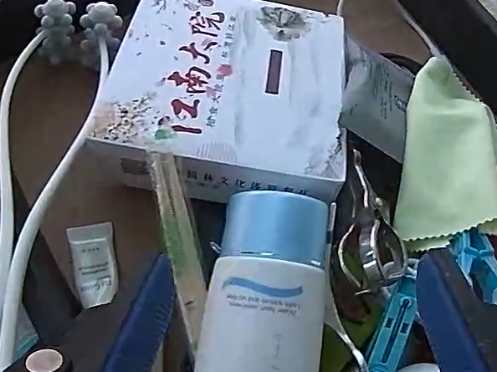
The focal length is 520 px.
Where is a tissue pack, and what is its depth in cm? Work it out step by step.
Pixel: (227, 82)
Endpoints: (108, 76), (338, 118)
Apparent size = sqrt((338 - 108)^2 + (118 - 76)^2) = 234 px
Actual size: about 11.5 cm
Depth = focal length * actual size / apparent size = 520 * 11.5 / 234 = 25.6 cm
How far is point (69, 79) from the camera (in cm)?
28.5
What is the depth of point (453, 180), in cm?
24.3
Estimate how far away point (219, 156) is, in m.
0.225
